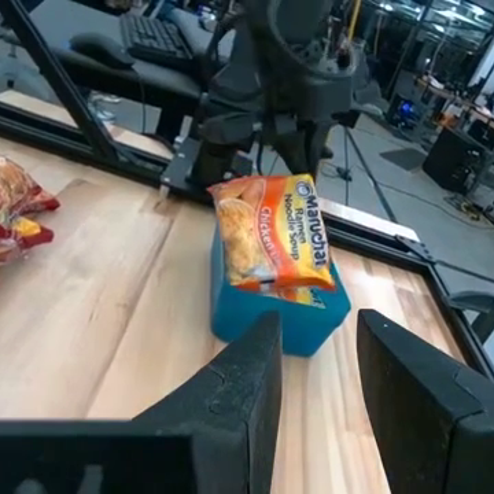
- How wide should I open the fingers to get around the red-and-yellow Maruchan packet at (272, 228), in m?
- 0.095 meters
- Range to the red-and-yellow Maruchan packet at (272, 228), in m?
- 0.421 meters
